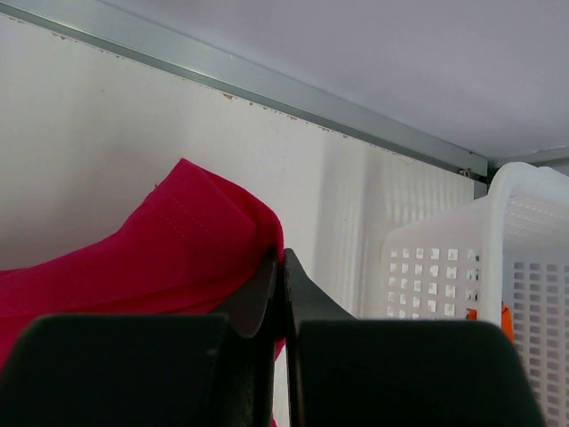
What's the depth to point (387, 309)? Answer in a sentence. Point (387, 309) has a depth from the camera of 25.7 cm.
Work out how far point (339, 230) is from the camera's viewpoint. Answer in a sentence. Along the camera's viewing axis, point (339, 230) is 25.5 cm out.
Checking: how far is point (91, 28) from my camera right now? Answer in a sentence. The range from the camera to point (91, 28) is 18.0 cm.
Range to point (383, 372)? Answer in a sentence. Point (383, 372) is at a depth of 3.0 cm.
